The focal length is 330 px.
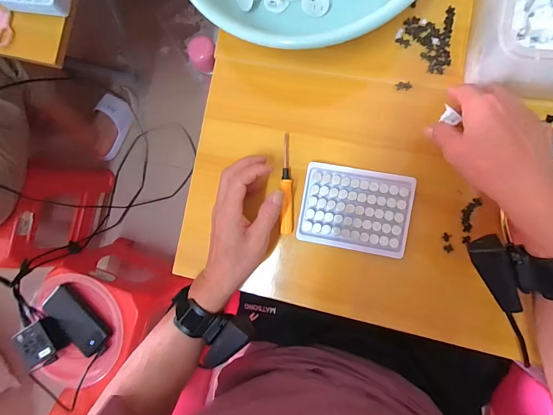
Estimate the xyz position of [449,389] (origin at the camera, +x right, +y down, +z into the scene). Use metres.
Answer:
(0.232, 0.243, 0.435)

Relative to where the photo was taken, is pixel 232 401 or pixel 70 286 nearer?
pixel 232 401

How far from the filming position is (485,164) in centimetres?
28.9

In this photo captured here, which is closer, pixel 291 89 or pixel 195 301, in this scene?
pixel 195 301

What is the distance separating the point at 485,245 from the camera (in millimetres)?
303

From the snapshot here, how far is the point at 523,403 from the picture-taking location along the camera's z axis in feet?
1.284

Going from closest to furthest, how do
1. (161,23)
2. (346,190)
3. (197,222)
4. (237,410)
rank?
(237,410) → (346,190) → (197,222) → (161,23)

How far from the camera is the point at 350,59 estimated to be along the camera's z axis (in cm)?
41.3

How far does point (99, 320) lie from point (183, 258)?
327 millimetres

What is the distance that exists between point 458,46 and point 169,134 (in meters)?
0.756

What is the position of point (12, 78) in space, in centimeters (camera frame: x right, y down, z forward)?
(-51.0, -25.0, 62.8)

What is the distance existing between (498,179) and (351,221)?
0.158 metres

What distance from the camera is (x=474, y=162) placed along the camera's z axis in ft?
0.970

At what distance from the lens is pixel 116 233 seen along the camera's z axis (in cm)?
89.8

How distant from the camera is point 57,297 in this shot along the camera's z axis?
631 millimetres

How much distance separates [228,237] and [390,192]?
197mm

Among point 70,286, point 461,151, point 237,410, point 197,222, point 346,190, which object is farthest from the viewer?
point 70,286

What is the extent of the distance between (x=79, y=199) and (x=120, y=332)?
0.368 m

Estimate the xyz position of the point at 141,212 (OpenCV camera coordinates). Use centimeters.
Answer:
(-38.4, 1.3, 92.7)

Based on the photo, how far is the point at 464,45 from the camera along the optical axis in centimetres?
38.3

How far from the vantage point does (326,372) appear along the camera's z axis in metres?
0.418

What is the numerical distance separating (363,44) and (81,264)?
0.799 metres

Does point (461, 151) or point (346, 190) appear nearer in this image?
point (461, 151)
